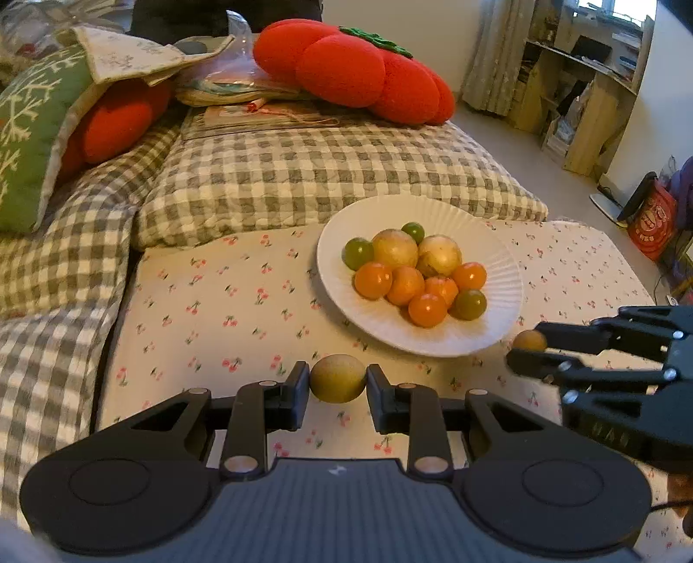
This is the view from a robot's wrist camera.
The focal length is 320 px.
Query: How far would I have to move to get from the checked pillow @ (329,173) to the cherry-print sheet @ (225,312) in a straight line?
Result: The checked pillow @ (329,173) and the cherry-print sheet @ (225,312) are 20.5 centimeters apart.
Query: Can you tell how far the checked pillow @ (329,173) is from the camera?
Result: The distance from the camera to the checked pillow @ (329,173) is 37.3 centimeters.
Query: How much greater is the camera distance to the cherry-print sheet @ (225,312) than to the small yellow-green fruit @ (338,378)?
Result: The camera's distance to the cherry-print sheet @ (225,312) is greater than its distance to the small yellow-green fruit @ (338,378) by 16.4 centimeters.
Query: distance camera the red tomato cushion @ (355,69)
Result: From the lens, the red tomato cushion @ (355,69) is about 36.8 centimeters away.
